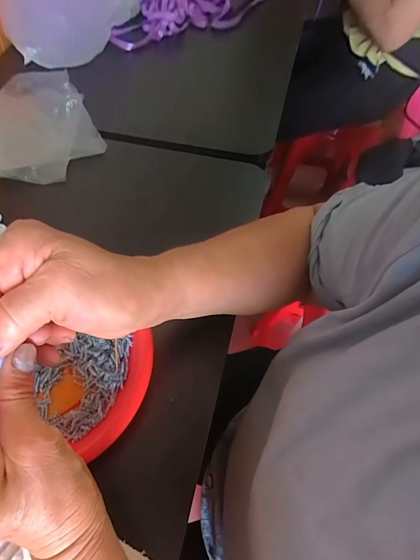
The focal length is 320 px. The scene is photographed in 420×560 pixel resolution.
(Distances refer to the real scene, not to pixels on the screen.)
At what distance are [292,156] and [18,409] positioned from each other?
145.8cm

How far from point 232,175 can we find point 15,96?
13.22 inches

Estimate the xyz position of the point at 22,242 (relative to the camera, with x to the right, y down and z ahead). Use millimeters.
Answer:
(-95, -16, 159)

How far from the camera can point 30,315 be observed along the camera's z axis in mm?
155

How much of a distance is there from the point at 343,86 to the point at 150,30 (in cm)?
56.1

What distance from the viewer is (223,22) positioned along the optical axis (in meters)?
0.74

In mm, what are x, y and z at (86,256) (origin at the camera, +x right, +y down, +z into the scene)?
(-64, -9, 166)

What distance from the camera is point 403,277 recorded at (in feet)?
0.76

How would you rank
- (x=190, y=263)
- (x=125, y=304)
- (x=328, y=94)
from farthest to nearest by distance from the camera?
(x=328, y=94) > (x=190, y=263) > (x=125, y=304)

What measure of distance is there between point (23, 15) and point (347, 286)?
2.107 ft

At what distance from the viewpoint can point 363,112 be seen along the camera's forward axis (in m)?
1.11

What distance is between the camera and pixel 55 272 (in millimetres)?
156

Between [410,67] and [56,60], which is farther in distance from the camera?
[410,67]

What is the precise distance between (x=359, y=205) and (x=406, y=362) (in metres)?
0.15

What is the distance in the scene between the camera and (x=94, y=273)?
168mm

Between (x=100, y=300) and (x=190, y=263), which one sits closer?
(x=100, y=300)

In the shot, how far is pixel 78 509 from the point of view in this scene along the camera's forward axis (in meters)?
0.14

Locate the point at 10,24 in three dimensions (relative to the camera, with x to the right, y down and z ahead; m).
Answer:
(-0.333, -0.394, 0.595)

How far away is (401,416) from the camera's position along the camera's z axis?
191mm

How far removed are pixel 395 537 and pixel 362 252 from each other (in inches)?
7.43

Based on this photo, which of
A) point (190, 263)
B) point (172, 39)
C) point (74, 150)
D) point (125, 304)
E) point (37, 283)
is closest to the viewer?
point (37, 283)

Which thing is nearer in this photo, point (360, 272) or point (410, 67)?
point (360, 272)

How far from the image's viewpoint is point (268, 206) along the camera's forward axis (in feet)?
5.35
